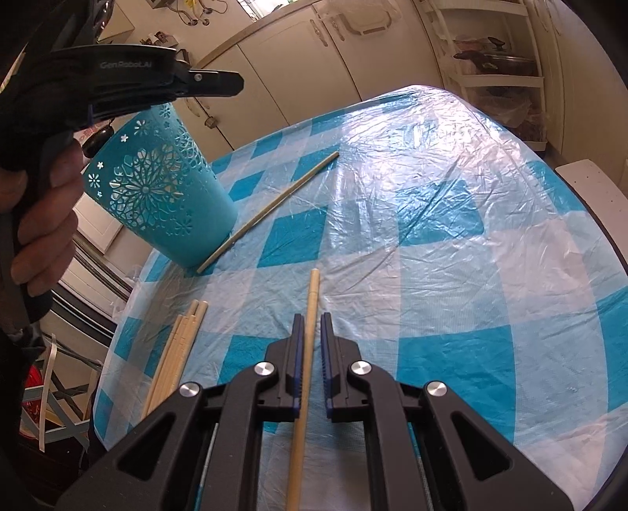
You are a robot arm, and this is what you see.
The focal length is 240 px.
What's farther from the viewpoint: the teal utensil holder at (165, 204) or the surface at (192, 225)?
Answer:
the surface at (192, 225)
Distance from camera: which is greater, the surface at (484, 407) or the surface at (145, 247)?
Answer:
the surface at (145, 247)
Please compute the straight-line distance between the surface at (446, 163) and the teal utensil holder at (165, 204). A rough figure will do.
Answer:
0.24 meters
